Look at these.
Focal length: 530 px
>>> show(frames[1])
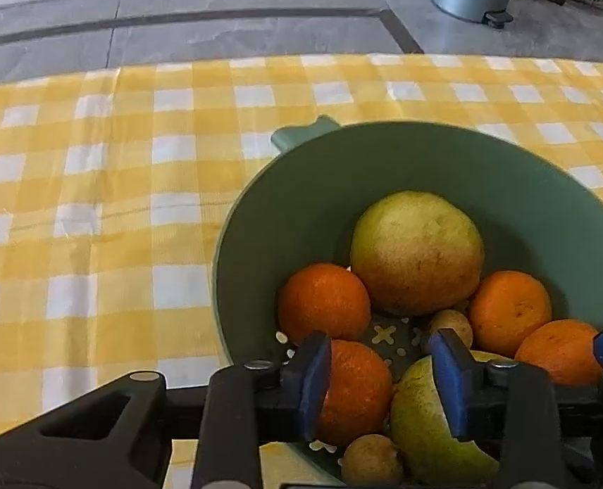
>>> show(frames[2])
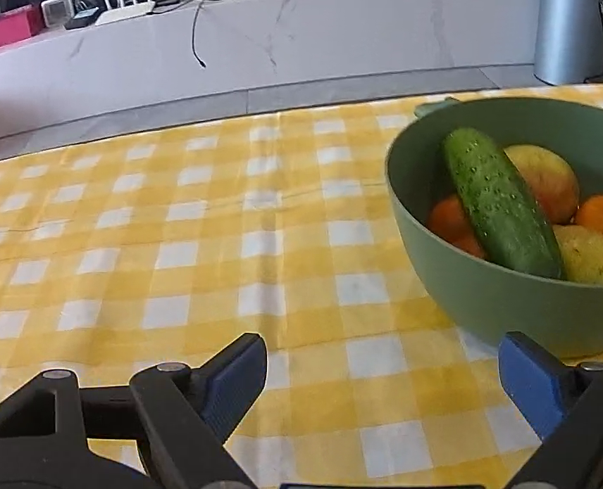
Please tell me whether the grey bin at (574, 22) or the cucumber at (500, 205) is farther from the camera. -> That would be the grey bin.
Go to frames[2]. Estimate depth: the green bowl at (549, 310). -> It's roughly 21.0 centimetres from the lens.
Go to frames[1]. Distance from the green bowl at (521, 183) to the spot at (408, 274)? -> Roughly 8.4 centimetres.
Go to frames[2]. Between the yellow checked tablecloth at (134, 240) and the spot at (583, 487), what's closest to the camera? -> The spot at (583, 487).
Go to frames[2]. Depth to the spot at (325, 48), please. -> 162.5 centimetres or so.
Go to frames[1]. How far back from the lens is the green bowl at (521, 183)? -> 26.2 centimetres, roughly.
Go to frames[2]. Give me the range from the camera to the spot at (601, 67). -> The depth is 145.7 centimetres.
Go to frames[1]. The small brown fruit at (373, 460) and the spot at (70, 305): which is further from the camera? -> The spot at (70, 305) is the more distant one.
